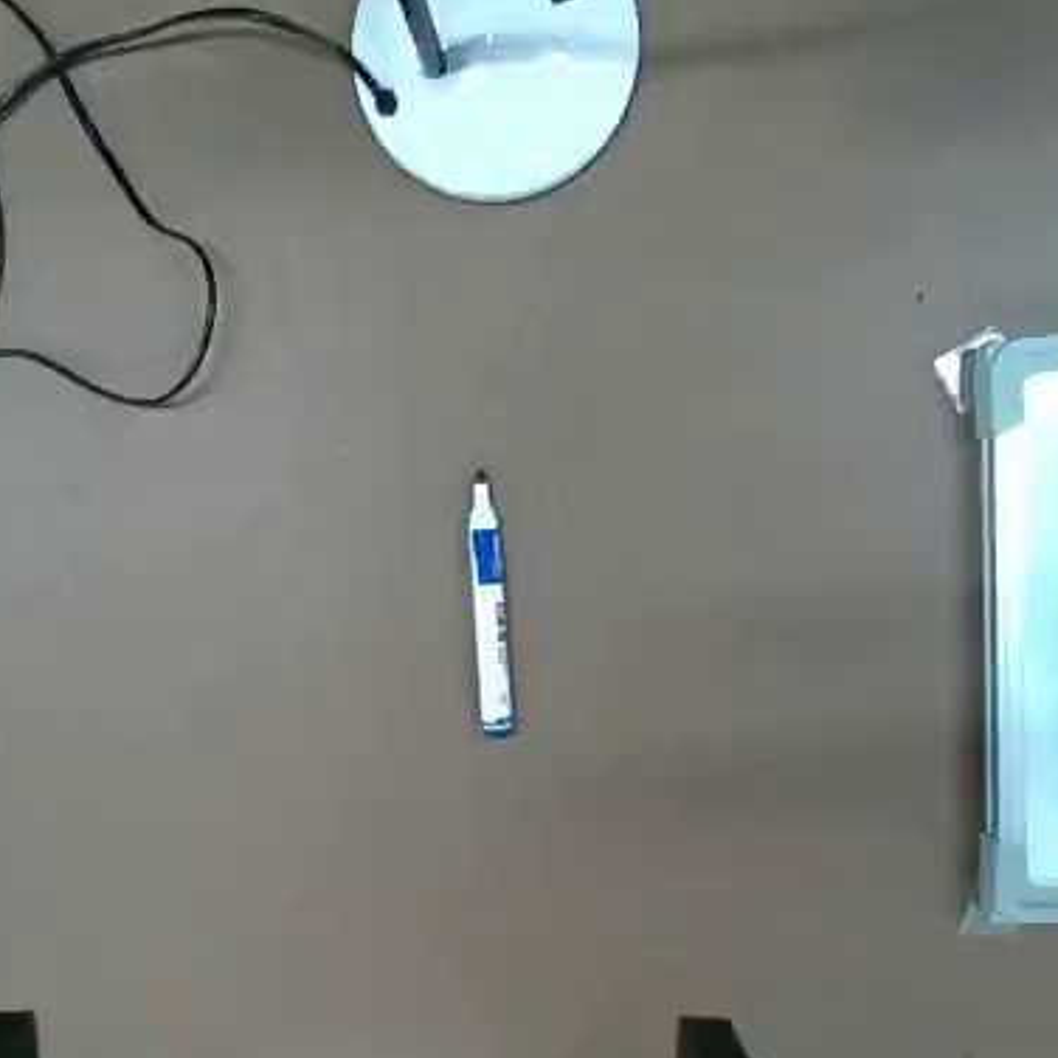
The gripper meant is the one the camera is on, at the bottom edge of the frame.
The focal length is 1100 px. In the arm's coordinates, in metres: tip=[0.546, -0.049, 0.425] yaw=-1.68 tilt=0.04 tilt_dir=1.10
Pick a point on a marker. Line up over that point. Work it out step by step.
Marker: at (493, 612)
Going straight down, the gripper lands at: (448, 685)
Gap right in the image: about 0.024 m
Gap up in the image: about 0.039 m
Image right, in the arm's axes = (cos(yaw), sin(yaw)) = (cos(-1.68), sin(-1.68)) = (-0.109, -0.994)
Image up, in the arm's axes = (-sin(yaw), cos(yaw)) = (0.994, -0.109)
Move = gap right * image right + gap up * image up = 0.024 * (-0.109, -0.994) + 0.039 * (0.994, -0.109) = (0.036, -0.028) m
Target = tip + move = (0.546, -0.049) + (0.036, -0.028) = (0.582, -0.077) m
Length of the move = sqrt(0.036^2 + (-0.028)^2) = 0.046 m
Lined up already (within 0.02 m)? 0.046 >= 0.02, so no
